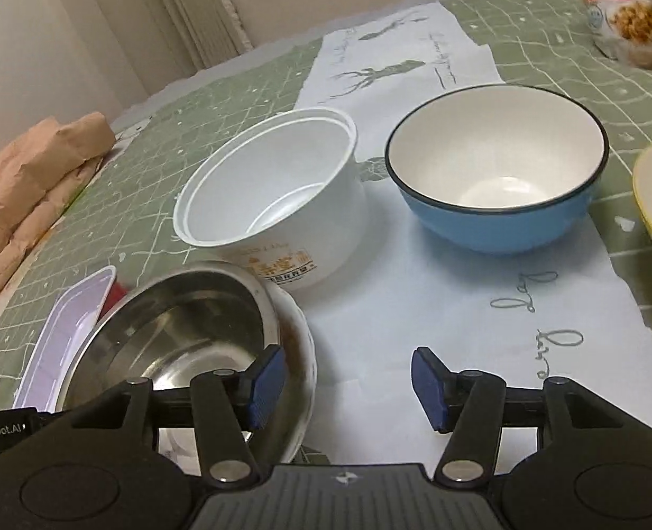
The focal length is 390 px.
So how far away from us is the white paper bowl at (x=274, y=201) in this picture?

360 millimeters

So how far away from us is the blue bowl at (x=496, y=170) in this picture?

277 millimeters

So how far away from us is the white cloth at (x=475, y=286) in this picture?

222 millimeters

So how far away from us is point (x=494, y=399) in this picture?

78 millimeters

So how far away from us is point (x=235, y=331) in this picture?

216 millimeters

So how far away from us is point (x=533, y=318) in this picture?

191 millimeters

